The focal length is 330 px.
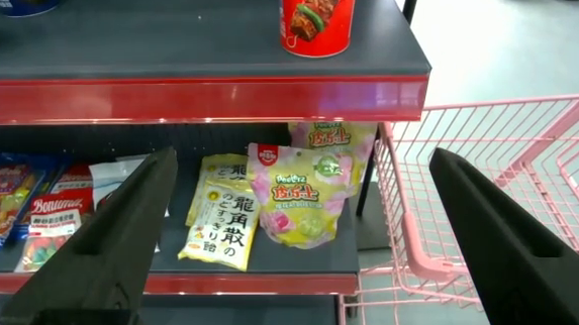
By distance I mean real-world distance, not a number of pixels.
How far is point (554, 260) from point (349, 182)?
1.553 feet

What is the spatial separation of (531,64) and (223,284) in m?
2.258

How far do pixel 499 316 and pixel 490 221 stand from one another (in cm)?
2.5

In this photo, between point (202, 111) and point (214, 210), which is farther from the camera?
point (214, 210)

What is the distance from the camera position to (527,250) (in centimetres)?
7.9

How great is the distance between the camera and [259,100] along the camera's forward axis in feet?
0.950

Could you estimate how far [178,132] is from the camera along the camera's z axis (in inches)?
30.16

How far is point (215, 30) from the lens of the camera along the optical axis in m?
0.340

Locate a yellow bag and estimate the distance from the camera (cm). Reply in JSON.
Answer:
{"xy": [227, 215], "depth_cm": 66.1}

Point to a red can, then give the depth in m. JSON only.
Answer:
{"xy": [317, 18], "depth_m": 0.273}

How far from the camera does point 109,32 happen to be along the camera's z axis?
1.114 feet

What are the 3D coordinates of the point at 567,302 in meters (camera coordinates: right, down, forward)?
(0.055, 0.028, 0.066)

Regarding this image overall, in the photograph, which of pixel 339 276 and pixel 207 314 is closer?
pixel 339 276

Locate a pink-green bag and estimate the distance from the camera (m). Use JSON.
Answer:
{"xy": [297, 190], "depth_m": 0.560}

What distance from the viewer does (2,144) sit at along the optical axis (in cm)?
75.1

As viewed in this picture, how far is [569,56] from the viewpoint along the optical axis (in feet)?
6.769

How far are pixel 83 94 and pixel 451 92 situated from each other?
1.938 metres

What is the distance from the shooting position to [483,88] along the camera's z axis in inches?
73.85

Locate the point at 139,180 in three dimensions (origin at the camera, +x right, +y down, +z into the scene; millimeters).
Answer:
(-46, 6, 100)

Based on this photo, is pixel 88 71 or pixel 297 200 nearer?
pixel 88 71
